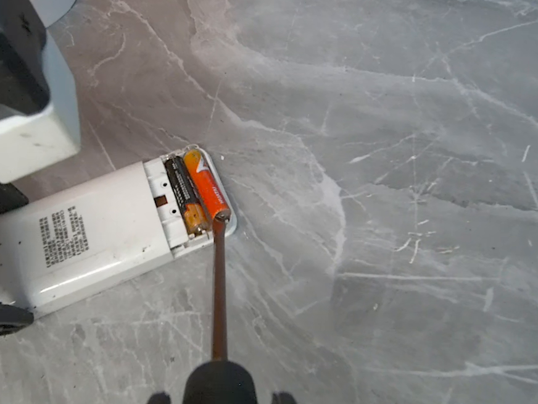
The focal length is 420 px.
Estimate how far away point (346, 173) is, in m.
0.226
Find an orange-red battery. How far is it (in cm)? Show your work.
Location: (216, 204)
Edge pixels: (189, 150), (223, 220)
Size in the image = sqrt((223 - 189)**2 + (220 - 150)**2) = 78 px
True size ~ 4.1 cm
Distance = focal length * true size / size in the image = 420 * 4.1 / 78 = 22.1 cm
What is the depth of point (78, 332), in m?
0.196
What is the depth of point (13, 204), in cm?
21.2
